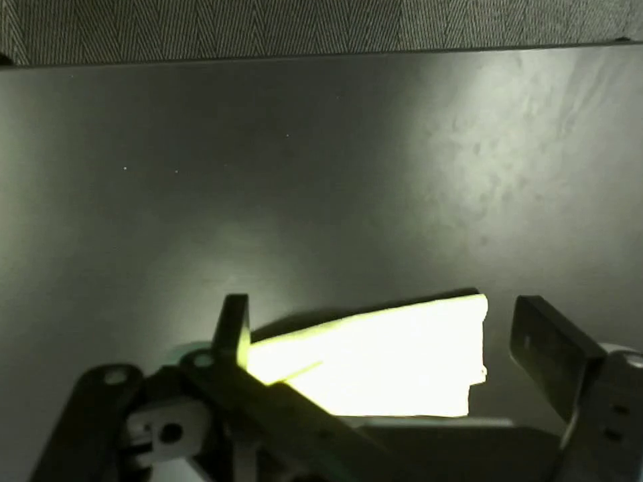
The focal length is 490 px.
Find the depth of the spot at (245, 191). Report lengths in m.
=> 0.47
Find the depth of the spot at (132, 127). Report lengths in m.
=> 0.42
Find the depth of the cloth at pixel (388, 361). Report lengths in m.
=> 0.57
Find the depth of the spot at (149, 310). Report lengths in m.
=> 0.50
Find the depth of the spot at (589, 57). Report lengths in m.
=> 0.47
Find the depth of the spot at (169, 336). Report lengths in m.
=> 0.52
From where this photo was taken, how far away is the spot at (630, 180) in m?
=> 0.54
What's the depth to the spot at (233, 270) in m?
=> 0.51
